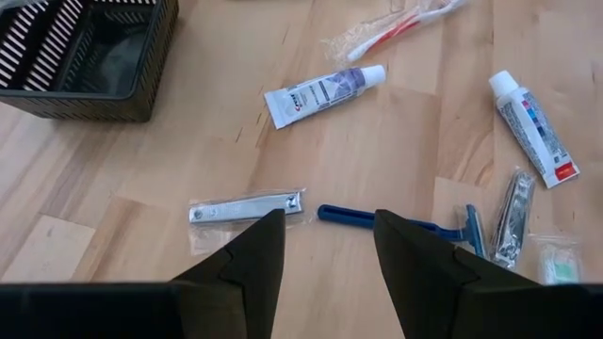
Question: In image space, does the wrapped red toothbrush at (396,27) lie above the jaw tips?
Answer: yes

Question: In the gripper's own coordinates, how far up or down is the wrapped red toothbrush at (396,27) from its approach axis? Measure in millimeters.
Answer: up by 86

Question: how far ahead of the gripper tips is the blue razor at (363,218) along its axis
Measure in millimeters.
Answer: 96

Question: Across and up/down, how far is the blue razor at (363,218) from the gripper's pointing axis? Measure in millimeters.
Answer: right by 31, down by 50

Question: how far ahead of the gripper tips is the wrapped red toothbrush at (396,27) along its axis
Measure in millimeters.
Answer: 219

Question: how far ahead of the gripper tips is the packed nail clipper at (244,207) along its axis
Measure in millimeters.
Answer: 94

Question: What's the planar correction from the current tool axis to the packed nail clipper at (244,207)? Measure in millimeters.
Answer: left by 52, down by 40

